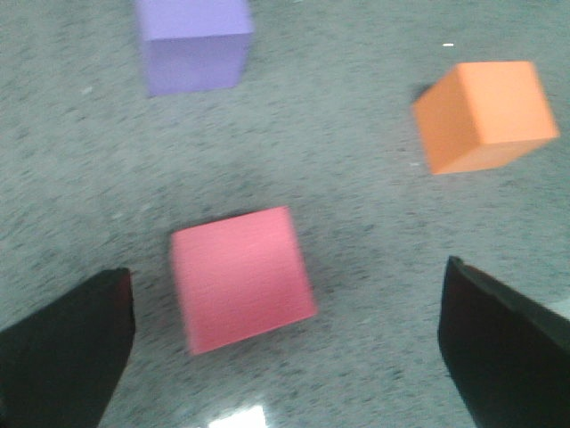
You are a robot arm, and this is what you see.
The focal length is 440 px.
What is the depth value of point (406, 246) (m)? A rough figure will do.

0.31 m

Which lies at the greater depth: point (245, 177) or point (113, 303)?

point (245, 177)

Camera-to-point (413, 250) range (m)? A rough figure will do.

0.31 m

I want to know how far point (148, 300) is from the camera. Answer in m. A rough figure will do.

0.26 m

